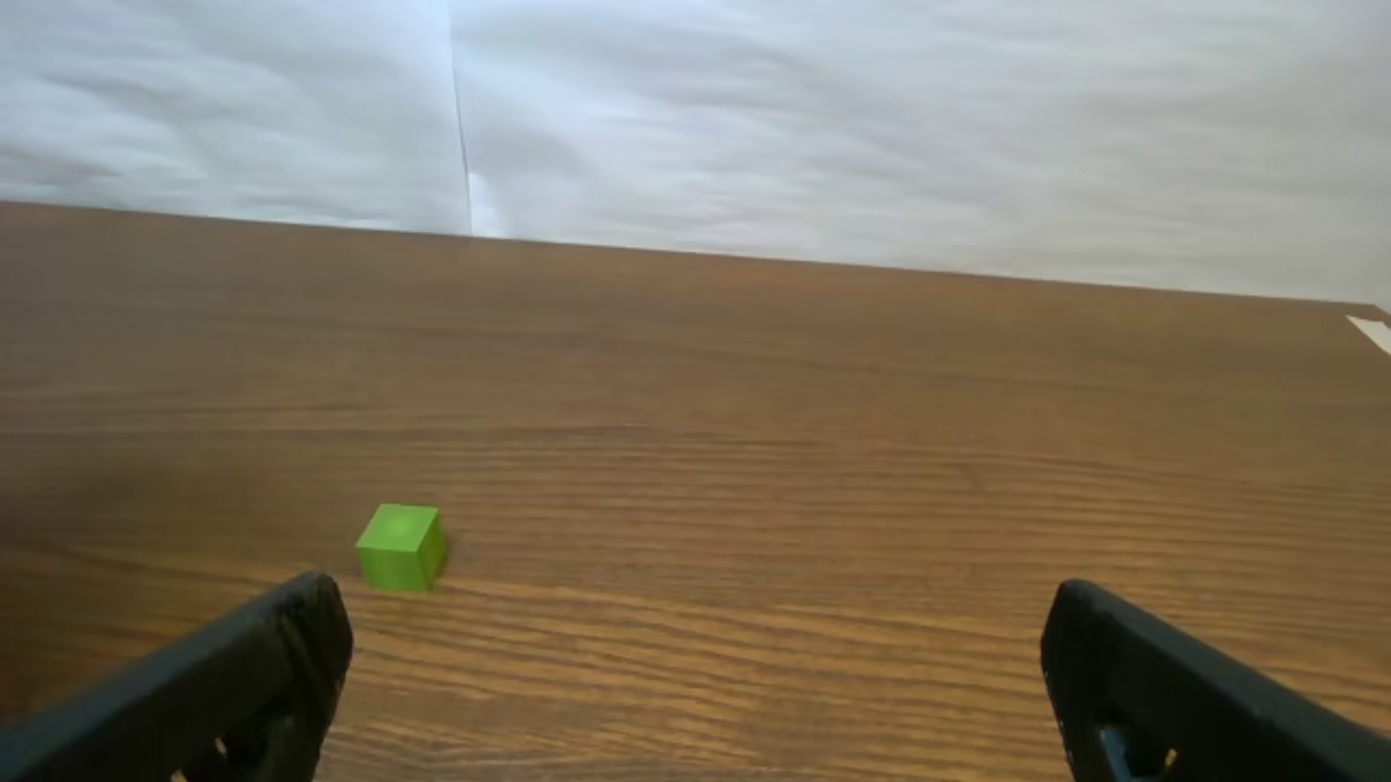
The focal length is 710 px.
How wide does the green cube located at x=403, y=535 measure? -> Around 35 millimeters across.
